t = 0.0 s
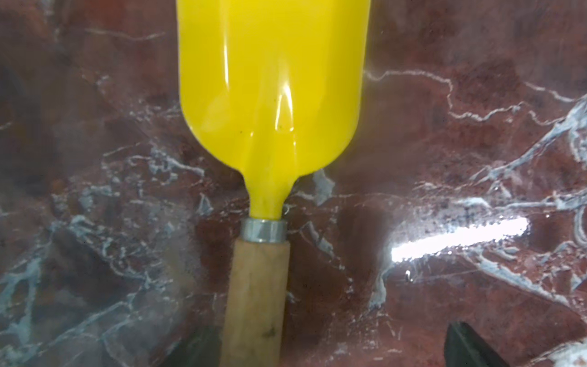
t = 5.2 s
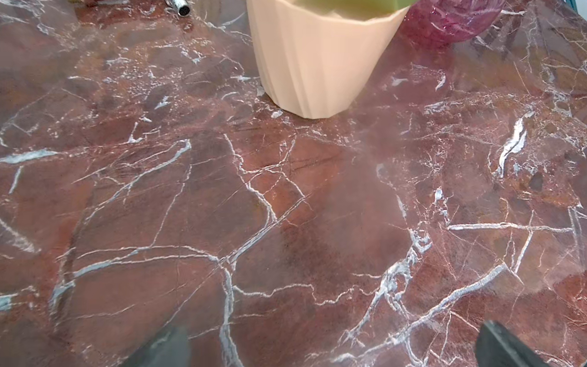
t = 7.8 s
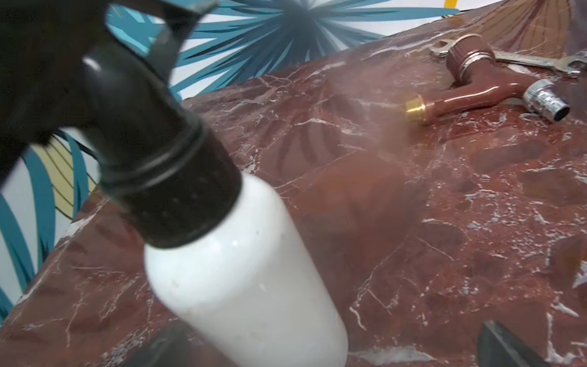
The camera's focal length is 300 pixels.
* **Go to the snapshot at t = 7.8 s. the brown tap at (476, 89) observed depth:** 9 in
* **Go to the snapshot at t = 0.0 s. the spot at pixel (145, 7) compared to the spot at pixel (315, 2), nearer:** the spot at pixel (315, 2)
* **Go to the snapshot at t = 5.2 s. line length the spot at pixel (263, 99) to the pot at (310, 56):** 4 in
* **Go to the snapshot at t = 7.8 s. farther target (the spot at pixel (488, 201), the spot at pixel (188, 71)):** the spot at pixel (188, 71)
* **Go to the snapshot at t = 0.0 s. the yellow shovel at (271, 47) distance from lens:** 4 in
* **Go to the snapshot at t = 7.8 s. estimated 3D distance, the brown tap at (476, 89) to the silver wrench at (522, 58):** 3 in
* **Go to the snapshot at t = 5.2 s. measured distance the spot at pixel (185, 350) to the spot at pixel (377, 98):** 12 in
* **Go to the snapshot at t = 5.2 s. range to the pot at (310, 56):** 9 in
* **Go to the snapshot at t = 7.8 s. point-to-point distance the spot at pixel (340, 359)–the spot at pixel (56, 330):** 9 in
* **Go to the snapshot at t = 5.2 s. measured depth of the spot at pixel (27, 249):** 9 in
